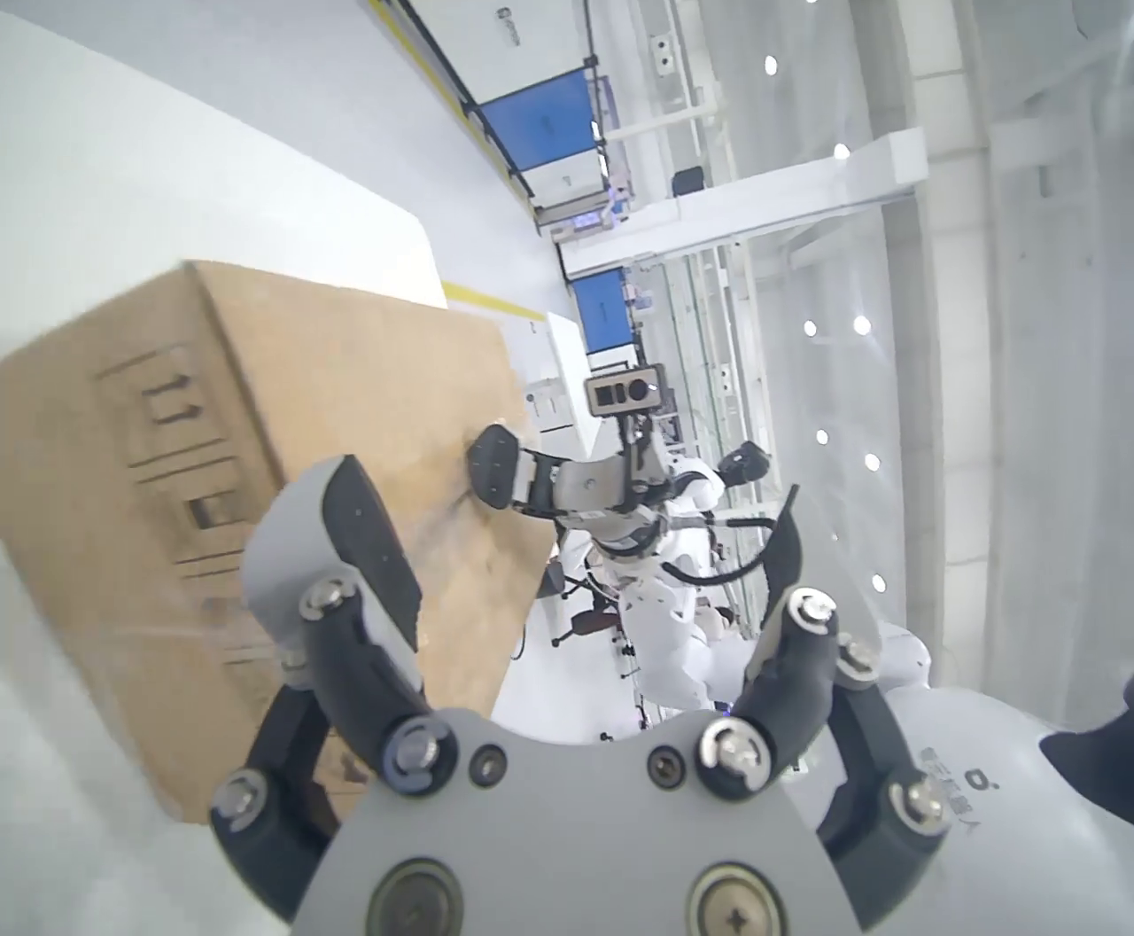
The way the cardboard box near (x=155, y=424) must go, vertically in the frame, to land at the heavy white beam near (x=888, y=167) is up.
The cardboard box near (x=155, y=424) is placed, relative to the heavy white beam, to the left in this shot.
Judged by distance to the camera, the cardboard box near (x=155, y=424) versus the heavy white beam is closer.
